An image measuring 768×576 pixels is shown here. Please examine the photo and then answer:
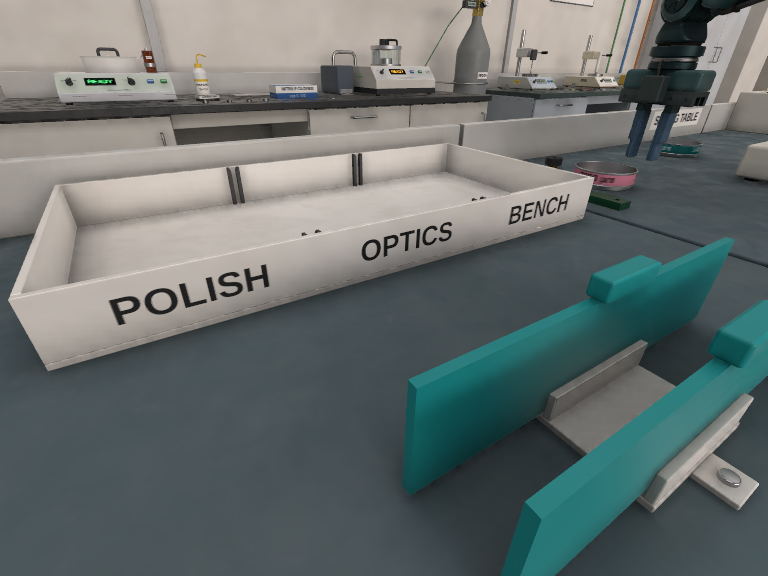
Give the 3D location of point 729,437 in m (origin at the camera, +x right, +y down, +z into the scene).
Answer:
(0.207, 0.089, 0.230)

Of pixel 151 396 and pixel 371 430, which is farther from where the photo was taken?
pixel 151 396

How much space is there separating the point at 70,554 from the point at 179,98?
220.1cm

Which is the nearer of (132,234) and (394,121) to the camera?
(132,234)

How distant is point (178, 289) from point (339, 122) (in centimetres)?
186.5

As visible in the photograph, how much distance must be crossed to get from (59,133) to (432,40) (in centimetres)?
242.2

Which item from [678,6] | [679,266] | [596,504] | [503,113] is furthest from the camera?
[503,113]

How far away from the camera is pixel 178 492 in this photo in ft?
0.647

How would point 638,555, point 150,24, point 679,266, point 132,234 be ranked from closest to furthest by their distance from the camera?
1. point 638,555
2. point 679,266
3. point 132,234
4. point 150,24

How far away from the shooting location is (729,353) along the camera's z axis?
0.166 m

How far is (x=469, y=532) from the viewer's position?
0.596ft

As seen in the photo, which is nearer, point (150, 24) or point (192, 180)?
point (192, 180)

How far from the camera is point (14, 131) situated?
4.435 ft

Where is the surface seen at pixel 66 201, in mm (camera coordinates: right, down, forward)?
(-393, -107, 477)

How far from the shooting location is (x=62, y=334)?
26.7cm

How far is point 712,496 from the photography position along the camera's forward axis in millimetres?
198

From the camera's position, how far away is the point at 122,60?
5.457 ft

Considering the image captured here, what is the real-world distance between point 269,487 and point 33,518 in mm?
110

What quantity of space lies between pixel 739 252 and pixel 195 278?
0.600 metres

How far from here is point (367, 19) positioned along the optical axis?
2508 millimetres

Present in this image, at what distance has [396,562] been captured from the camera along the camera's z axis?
0.559 feet

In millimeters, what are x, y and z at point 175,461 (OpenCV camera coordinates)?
(-115, 96, 212)

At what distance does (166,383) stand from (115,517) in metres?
0.092
